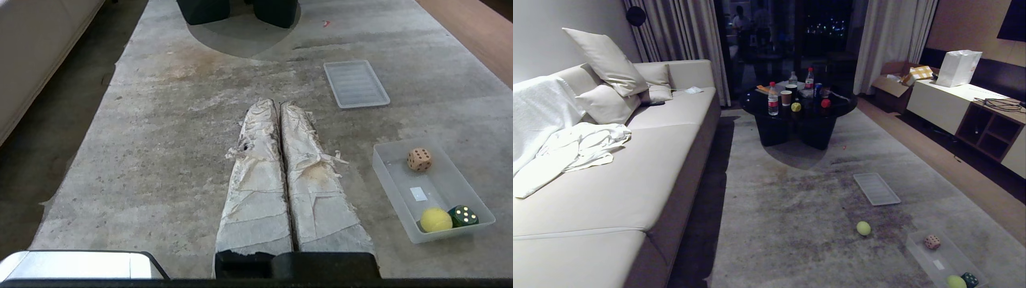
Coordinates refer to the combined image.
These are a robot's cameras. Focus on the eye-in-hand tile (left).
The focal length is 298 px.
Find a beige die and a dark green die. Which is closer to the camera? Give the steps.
Beige die: at (419, 159), depth ≈ 81.7 cm
Dark green die: at (463, 215), depth ≈ 69.2 cm
Comparison: 69.2 < 81.7
Answer: dark green die
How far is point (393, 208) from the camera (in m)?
0.78
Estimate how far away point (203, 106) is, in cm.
111.5
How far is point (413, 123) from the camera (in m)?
0.97
